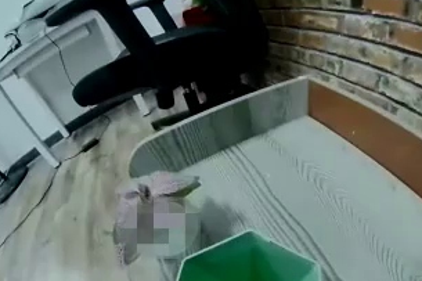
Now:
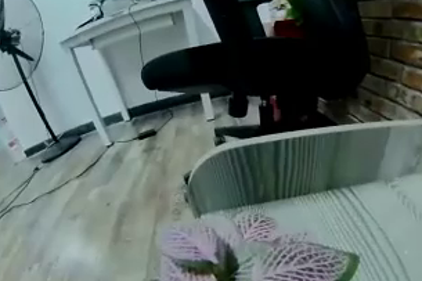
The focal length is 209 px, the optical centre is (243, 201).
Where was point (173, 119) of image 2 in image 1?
[111, 123]
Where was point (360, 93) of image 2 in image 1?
[271, 61]
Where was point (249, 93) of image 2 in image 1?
[171, 87]
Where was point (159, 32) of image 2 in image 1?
[78, 45]
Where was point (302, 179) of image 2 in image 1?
[199, 148]
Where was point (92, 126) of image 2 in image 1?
[35, 152]
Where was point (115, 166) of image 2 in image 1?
[70, 183]
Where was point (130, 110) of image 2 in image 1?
[68, 125]
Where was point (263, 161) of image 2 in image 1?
[169, 143]
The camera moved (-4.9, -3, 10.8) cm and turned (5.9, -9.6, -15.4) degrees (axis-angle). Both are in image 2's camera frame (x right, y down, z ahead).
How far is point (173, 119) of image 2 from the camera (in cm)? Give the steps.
Match in image 1: (111, 123)
Lens distortion: too large to triangulate
Estimated depth ≈ 151.0 cm
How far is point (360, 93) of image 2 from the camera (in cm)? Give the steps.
Match in image 1: (271, 61)
Lens distortion: too large to triangulate
Estimated depth ≈ 65.2 cm
